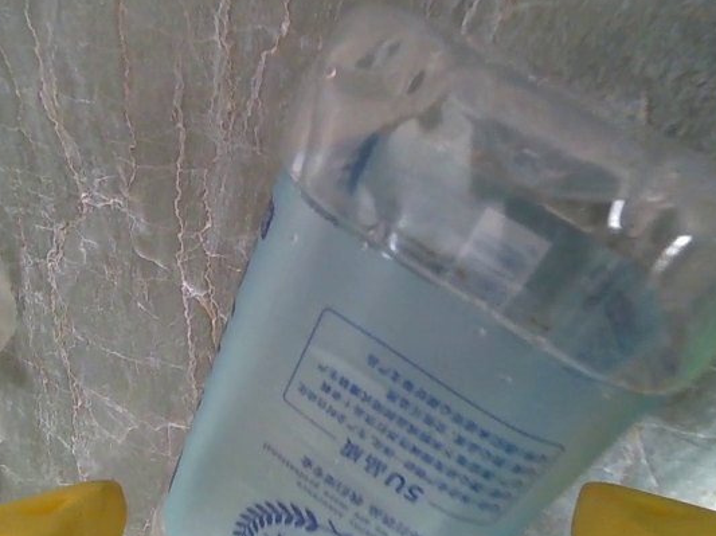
| Wrist-cam up/down from the gripper's centerline toward the blue-labelled bottle at pixel column 492, row 270 | up |
| the blue-labelled bottle at pixel column 492, row 270 lateral side vs the fingertips | right |
